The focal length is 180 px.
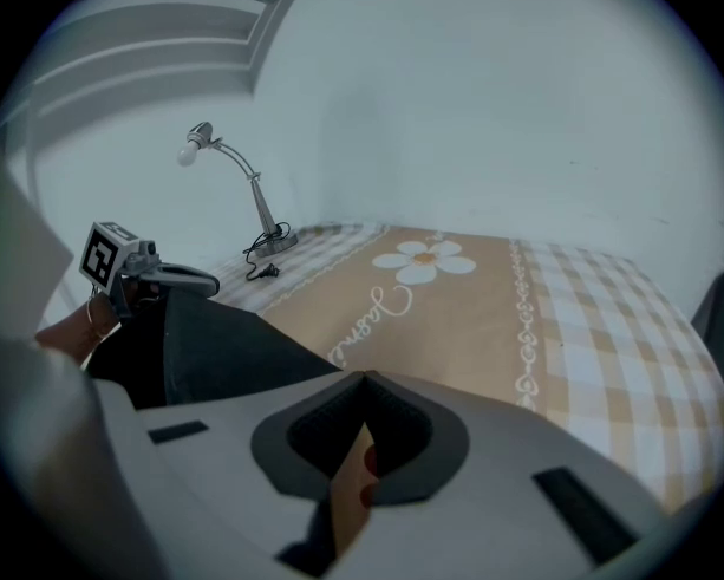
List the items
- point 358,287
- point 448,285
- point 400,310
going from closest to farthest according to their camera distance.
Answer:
1. point 400,310
2. point 448,285
3. point 358,287

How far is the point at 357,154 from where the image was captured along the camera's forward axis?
16.69 inches

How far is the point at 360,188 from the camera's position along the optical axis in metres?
0.48

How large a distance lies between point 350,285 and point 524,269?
27.3 cm

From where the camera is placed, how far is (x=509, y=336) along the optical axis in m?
0.14

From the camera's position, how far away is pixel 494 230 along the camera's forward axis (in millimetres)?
340

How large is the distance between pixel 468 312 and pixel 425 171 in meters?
0.36

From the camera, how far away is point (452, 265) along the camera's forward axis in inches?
10.35

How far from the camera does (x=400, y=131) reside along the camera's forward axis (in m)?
0.33

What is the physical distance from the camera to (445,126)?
27.6 centimetres

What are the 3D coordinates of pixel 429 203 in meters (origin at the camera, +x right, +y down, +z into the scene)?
(0.167, -0.214, 0.397)

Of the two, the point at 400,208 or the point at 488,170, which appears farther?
the point at 400,208

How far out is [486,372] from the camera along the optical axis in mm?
116

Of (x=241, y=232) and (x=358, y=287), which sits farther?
(x=241, y=232)

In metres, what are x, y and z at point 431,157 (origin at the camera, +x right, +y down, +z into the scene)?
(0.160, -0.303, 0.332)

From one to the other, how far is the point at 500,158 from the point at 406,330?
0.40 m

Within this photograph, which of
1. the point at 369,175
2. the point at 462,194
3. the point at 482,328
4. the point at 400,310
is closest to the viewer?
the point at 482,328

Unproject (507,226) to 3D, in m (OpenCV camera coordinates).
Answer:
(0.325, -0.140, 0.316)

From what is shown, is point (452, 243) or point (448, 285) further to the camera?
point (452, 243)

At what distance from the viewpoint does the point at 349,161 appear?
1.473 ft

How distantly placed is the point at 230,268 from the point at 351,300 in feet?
1.58

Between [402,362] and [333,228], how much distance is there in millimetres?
500

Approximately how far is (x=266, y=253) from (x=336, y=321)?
43.5 centimetres
